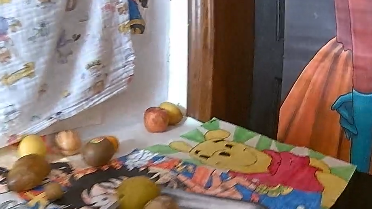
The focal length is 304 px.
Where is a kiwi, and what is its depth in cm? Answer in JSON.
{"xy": [96, 151], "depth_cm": 52.4}
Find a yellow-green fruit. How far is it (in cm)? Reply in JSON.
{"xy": [138, 191], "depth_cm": 36.7}
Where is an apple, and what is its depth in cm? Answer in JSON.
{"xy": [155, 119], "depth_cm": 70.2}
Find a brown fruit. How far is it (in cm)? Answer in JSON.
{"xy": [27, 171], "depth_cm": 43.4}
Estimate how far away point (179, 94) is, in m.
0.803
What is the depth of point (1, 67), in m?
0.479
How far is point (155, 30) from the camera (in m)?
0.740
